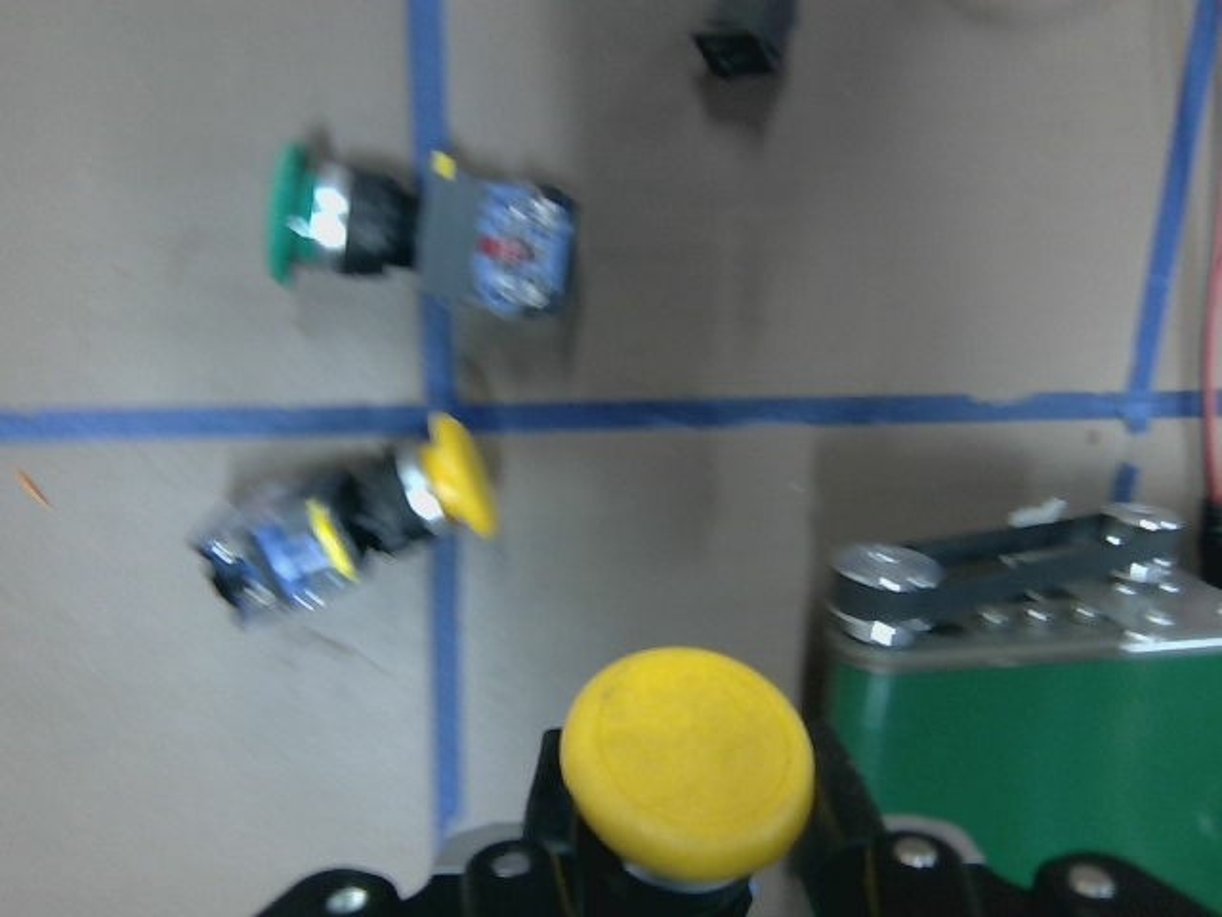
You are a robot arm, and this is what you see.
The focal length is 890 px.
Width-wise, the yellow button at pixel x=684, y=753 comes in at 37 mm.
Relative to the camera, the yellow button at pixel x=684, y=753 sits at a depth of 129 mm.
